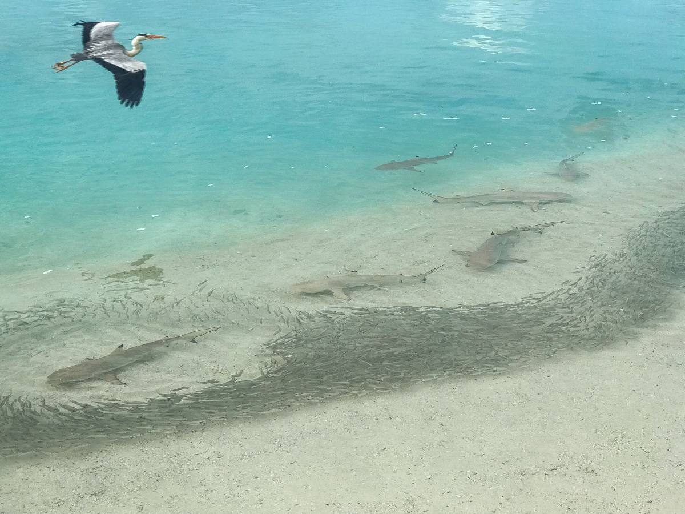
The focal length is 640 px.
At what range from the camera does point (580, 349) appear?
21.8ft

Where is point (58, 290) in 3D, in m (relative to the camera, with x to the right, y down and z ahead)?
(-3.68, 0.43, 8.34)

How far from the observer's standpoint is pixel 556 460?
16.9 feet

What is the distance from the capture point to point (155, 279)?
28.7 feet

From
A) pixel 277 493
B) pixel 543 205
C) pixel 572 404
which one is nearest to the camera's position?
pixel 277 493

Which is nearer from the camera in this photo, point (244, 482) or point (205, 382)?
point (244, 482)

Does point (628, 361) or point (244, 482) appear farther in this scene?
point (628, 361)

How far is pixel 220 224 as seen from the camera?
35.6ft

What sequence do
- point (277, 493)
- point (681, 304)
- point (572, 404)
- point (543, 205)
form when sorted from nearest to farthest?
point (277, 493) < point (572, 404) < point (681, 304) < point (543, 205)

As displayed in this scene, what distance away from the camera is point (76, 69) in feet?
73.4

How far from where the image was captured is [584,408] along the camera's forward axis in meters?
5.79

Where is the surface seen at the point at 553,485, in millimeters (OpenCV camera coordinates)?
(1607, 1738, 4902)

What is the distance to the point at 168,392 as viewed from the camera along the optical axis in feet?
19.8

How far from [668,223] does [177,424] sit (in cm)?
791

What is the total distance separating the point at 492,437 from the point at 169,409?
9.33 feet

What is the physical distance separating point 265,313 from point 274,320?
216 mm

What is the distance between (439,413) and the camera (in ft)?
18.8

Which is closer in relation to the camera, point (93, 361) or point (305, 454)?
point (305, 454)

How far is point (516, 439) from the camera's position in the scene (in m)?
5.39

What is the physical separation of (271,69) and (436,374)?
16.7m

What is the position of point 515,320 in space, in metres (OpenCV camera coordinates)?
(1.92, 0.70, 7.13)

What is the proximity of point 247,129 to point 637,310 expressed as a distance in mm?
10772

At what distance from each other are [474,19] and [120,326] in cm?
3005
